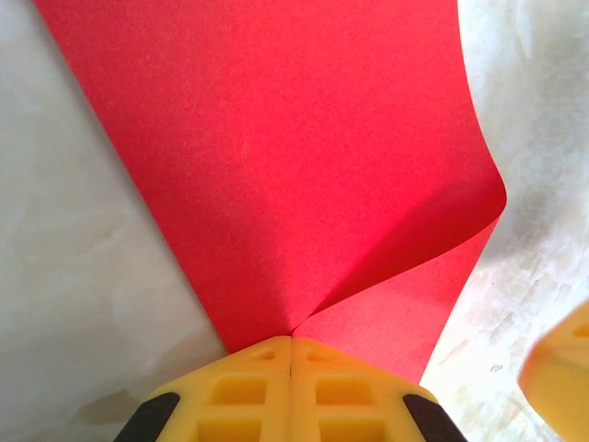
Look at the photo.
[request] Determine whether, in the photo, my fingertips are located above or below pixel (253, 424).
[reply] Above.
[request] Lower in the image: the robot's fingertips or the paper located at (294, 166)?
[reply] The robot's fingertips.
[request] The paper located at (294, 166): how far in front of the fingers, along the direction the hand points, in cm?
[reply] 1.0 centimetres.
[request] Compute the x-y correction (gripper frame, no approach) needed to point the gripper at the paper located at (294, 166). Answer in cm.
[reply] 0.1 centimetres right, then 4.8 centimetres up.
